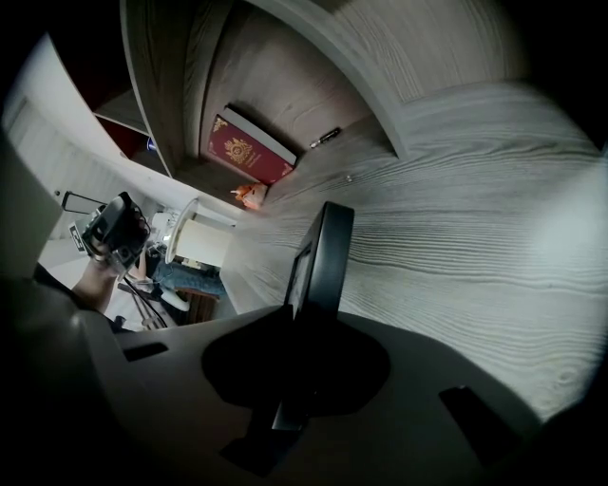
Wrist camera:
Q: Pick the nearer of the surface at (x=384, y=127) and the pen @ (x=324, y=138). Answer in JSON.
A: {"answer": "surface at (x=384, y=127)"}
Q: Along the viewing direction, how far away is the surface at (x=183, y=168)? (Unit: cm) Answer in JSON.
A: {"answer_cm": 44.7}
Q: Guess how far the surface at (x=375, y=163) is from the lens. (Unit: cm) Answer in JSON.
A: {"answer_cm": 16.3}
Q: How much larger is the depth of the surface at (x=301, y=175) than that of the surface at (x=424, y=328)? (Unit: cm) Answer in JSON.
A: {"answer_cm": 23.6}
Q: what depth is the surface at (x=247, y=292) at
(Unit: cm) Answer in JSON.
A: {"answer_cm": 32.6}
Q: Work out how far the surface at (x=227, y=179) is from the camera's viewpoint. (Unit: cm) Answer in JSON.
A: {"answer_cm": 56.0}
